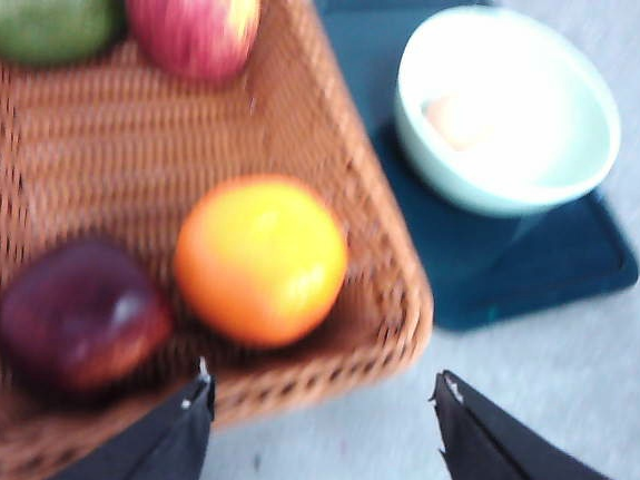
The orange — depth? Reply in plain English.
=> About 21.0 cm from the camera.
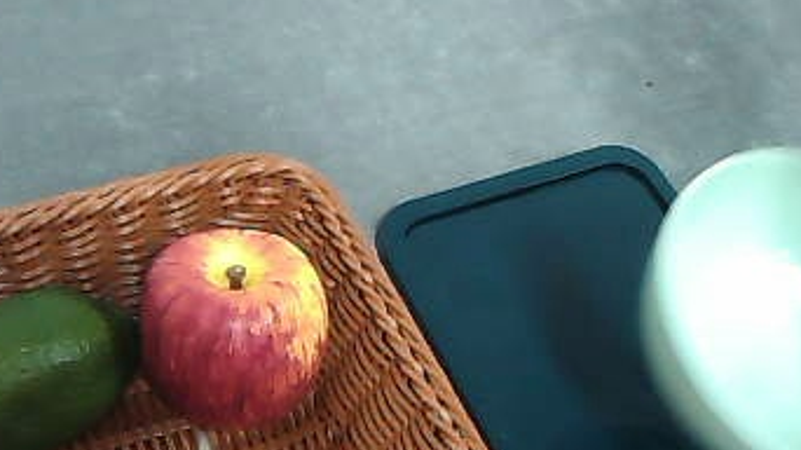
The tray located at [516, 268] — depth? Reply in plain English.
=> About 52.3 cm from the camera.
